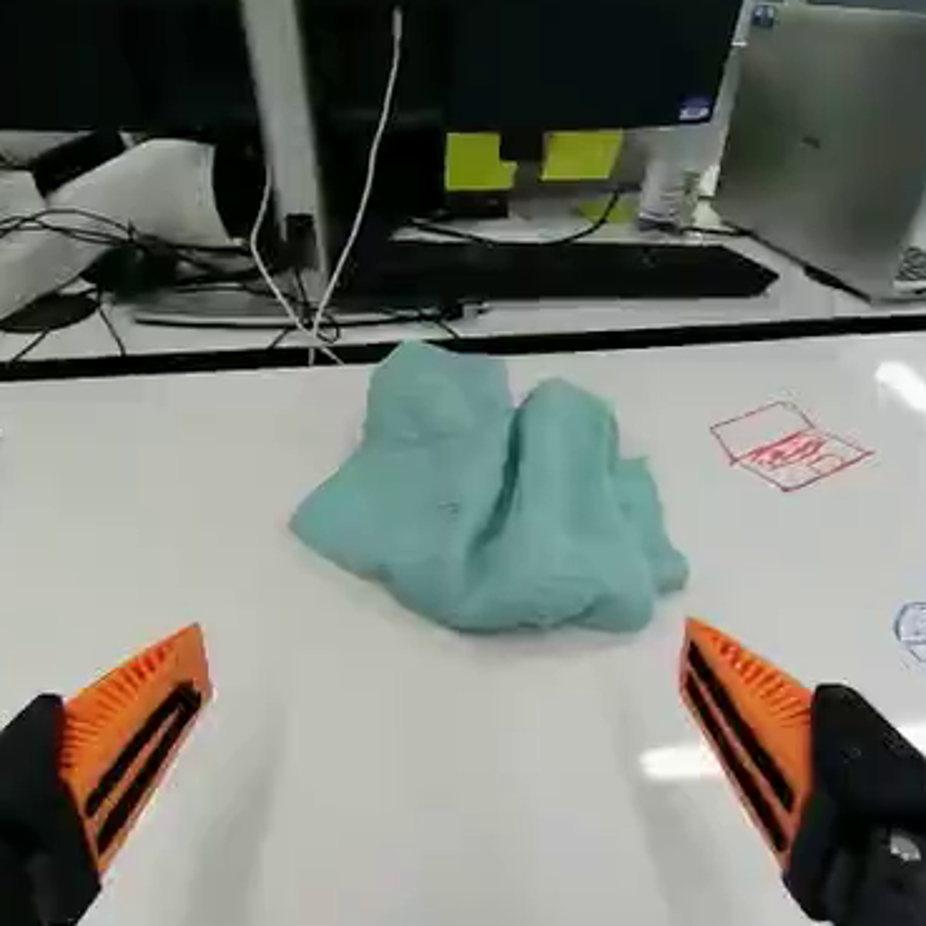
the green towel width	8.1 inches.
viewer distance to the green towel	12.9 inches.
